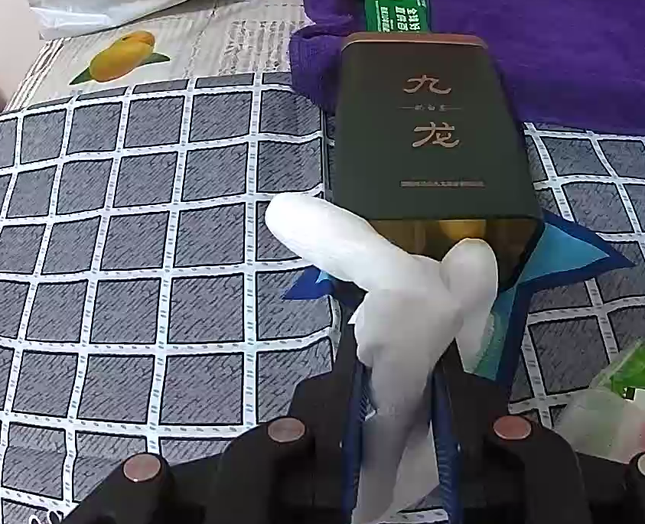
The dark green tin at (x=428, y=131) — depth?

Roughly 7.1 inches.

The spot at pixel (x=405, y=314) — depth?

Roughly 4.1 inches.

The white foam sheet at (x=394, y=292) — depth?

Roughly 4.3 inches.

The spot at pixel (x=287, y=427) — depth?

Roughly 3.4 inches.

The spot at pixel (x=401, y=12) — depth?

Roughly 12.7 inches.

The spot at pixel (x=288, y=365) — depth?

Roughly 7.8 inches.

